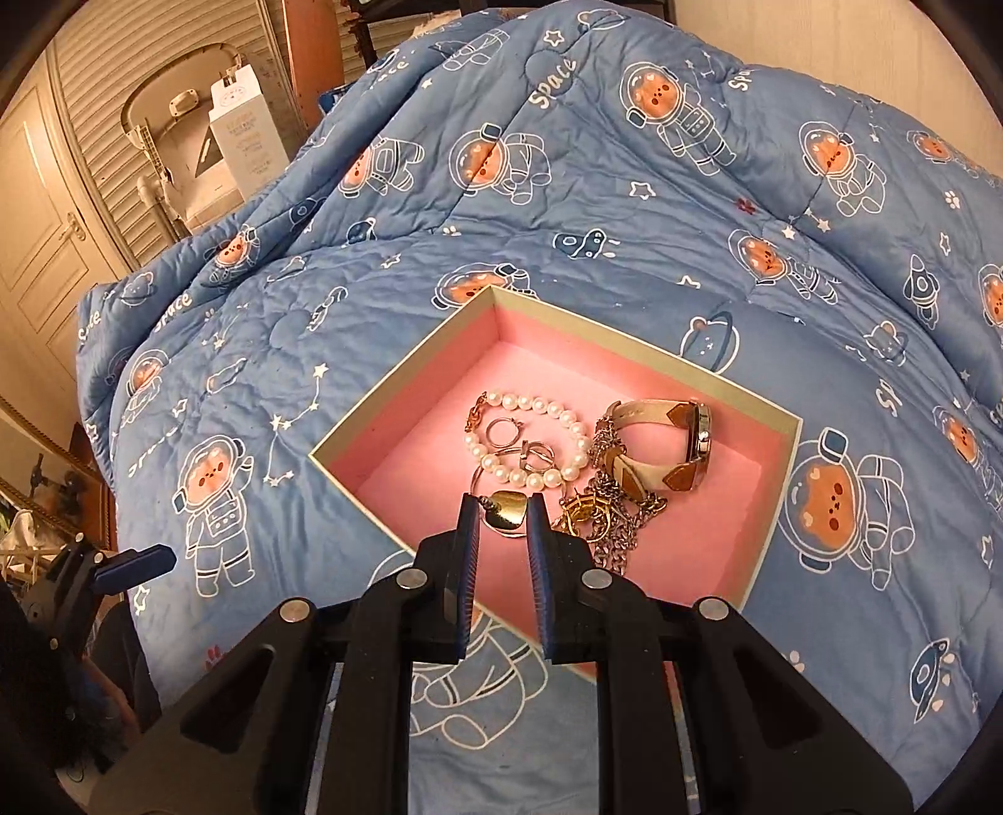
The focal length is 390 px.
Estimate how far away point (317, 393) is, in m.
0.259
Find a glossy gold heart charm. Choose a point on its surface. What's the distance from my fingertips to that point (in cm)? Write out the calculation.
Where the fingertips would meet: at (503, 510), depth ≈ 12.9 cm
Glossy gold heart charm: at (503, 508), depth ≈ 12.1 cm
Ahead = object depth - fingertip depth = 12.1 - 12.9 = -0.8 cm
Right of the fingertips ≈ 0.0 cm
Down from the fingertips ≈ -0.3 cm
Straight-line distance = √(ahead² + right² + down²) = √((-0.8)² + 0.0² + (-0.3)²) = 0.9 cm
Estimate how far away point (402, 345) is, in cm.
27.5
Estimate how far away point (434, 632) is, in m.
0.066
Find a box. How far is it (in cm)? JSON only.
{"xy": [399, 456], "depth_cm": 22.1}
